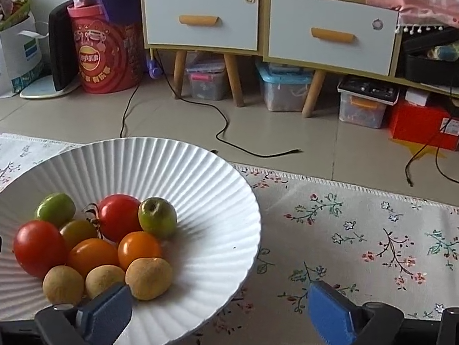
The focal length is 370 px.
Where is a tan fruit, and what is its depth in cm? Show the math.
Position in the image: (148, 277)
Edges: (125, 279), (171, 279)
Apparent span = 171 - 125 = 46 px
Physical span ≈ 2.7 cm
Distance = focal length · physical span / apparent span = 370 · 2.7 / 46 = 21.7 cm
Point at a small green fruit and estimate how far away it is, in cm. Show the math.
Position in the image: (157, 214)
Edges: (157, 197), (157, 237)
Apparent span = 237 - 197 = 40 px
Physical span ≈ 2.7 cm
Distance = focal length · physical span / apparent span = 370 · 2.7 / 40 = 25.0 cm
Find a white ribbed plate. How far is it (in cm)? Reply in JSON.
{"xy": [212, 248], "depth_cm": 23.7}
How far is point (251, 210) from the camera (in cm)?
24.3
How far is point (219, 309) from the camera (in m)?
0.183
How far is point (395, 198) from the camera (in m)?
0.311
